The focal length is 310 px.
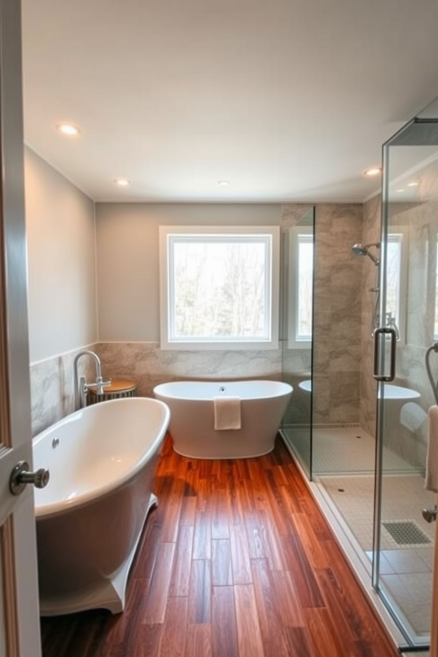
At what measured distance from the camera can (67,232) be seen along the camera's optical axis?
101 inches

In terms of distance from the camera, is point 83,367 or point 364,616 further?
point 83,367

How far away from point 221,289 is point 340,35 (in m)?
2.36

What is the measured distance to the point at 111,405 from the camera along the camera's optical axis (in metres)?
2.54

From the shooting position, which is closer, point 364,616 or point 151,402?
point 364,616

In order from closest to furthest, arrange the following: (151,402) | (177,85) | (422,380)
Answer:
(177,85)
(422,380)
(151,402)

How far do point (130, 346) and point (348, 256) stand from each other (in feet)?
8.14

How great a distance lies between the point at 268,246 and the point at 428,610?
2.91 metres

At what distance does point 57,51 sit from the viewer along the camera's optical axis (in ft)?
4.23

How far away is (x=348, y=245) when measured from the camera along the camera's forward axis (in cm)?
332

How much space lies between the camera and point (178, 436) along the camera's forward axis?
112 inches

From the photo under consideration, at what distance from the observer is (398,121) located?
179cm

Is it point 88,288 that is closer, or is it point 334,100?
point 334,100

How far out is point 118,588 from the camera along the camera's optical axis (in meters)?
1.43

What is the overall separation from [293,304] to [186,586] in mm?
2338

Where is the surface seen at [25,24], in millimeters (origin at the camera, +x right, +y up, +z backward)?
(-712, 1118, -1156)

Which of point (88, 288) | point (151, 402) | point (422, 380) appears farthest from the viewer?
point (88, 288)

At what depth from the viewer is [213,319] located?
3.42 m

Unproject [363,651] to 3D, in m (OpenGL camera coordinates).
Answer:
(0.57, -1.28, -1.24)

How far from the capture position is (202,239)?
334 centimetres

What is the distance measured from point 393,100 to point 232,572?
2566mm

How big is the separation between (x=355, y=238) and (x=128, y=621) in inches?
137

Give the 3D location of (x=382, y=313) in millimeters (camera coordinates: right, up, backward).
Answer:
(881, 80, -1695)
